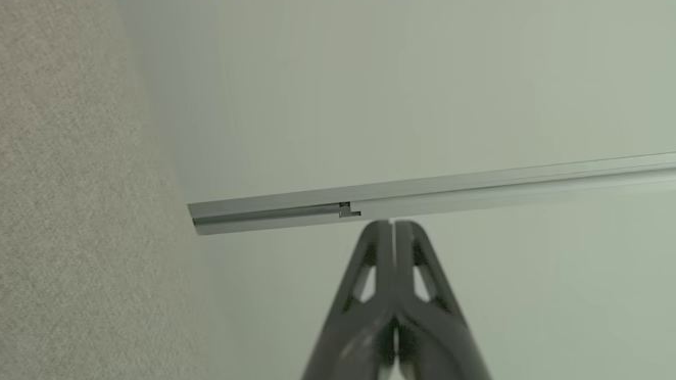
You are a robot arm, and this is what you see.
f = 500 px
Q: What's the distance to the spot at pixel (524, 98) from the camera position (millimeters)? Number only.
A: 683
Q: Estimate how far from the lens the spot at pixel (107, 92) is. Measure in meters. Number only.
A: 0.316
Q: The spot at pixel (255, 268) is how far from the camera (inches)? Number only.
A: 32.9
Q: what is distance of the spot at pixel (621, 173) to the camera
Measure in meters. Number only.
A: 0.738
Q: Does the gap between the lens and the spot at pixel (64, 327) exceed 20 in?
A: No.
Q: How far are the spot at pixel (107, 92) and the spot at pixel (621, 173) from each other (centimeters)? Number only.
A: 71.6
